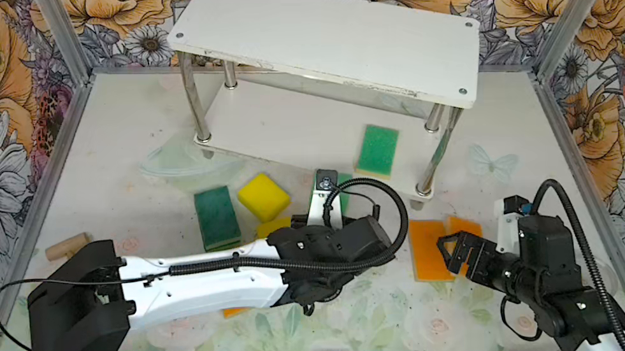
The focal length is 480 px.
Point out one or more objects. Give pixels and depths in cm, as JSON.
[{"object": "yellow sponge block", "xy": [267, 201], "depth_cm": 99.2}]
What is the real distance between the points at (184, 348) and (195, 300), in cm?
40.3
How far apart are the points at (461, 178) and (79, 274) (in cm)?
81.7
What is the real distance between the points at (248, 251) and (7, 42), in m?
0.73
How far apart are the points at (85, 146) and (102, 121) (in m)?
0.07
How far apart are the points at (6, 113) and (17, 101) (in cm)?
4.5
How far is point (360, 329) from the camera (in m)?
0.84
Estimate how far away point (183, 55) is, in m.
0.83
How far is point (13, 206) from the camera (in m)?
0.98
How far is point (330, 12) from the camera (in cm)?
85.7
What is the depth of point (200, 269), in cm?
49.3
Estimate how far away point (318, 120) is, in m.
1.07
